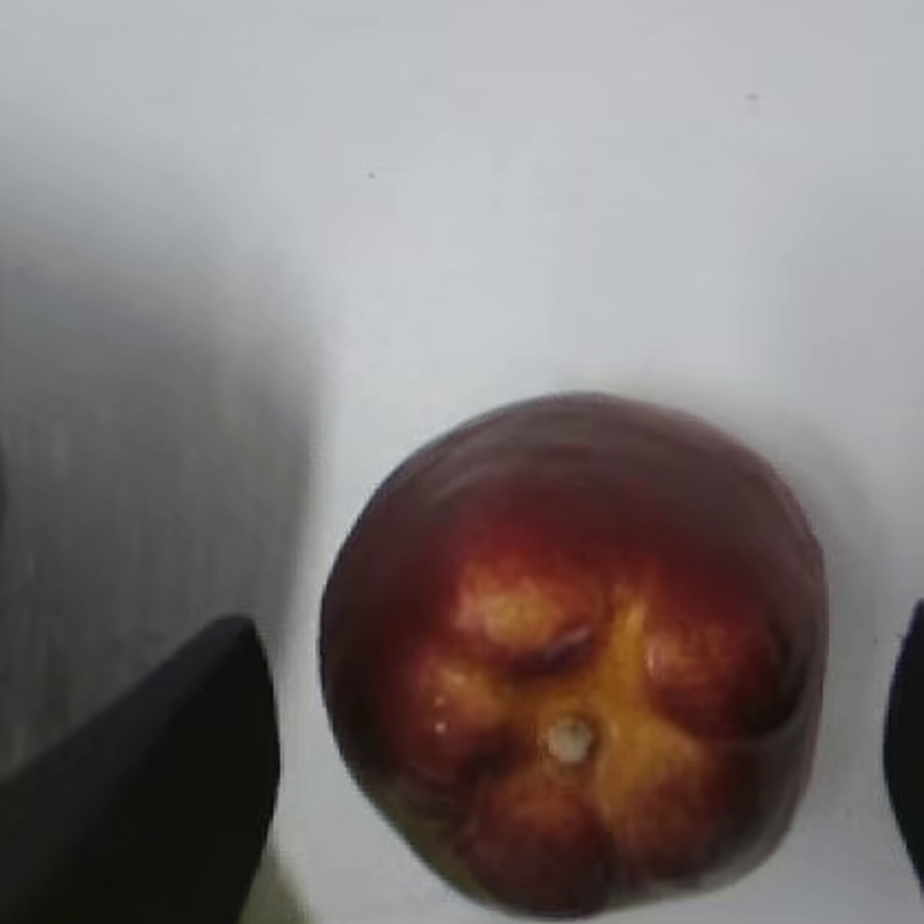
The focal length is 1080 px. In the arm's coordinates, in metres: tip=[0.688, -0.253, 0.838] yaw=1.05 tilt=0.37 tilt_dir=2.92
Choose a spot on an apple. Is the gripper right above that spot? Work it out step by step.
Apple: at (574, 649)
Going straight down, the gripper lands at: (585, 700)
Error right in the image ≈ 0.000 m
Error up in the image ≈ 0.009 m
Image right, in the arm's axes = (cos(yaw), sin(yaw)) = (cos(1.05), sin(1.05)) = (0.498, 0.867)
Image up, in the arm's axes = (-sin(yaw), cos(yaw)) = (-0.867, 0.498)
Move = error right × image right + error up × image up = 0.000 × (0.498, 0.867) + 0.009 × (-0.867, 0.498) = (-0.008, 0.004) m
New position = tip + move = (0.688, -0.253) + (-0.008, 0.004) = (0.680, -0.249) m
Length of the move = √((-0.008)² + 0.004²) = 0.009 m
Lined up (within 0.02 m)? 0.009 < 0.02, so yes
